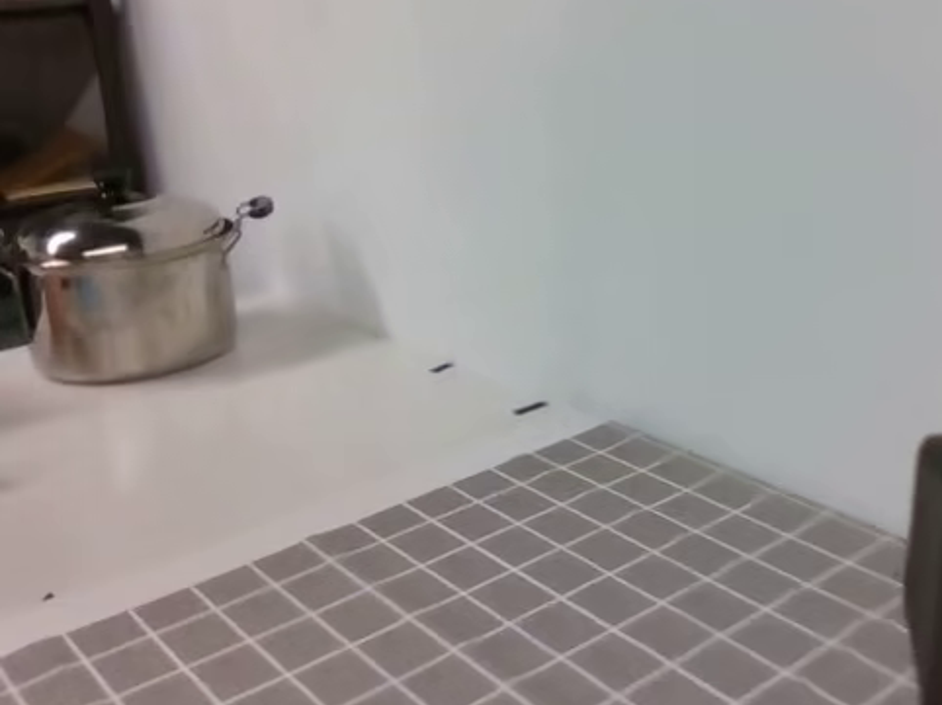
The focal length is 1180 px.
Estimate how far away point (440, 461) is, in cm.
93.8
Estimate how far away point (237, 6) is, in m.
1.369
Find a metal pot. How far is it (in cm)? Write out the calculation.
Location: (124, 278)
Edges: (140, 200), (140, 377)
Apparent size = 377 - 200 = 177 px
True size ≈ 18.4 cm
Distance = focal length · true size / apparent size = 1180 · 18.4 / 177 = 122.7 cm
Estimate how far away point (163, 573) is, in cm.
78.0
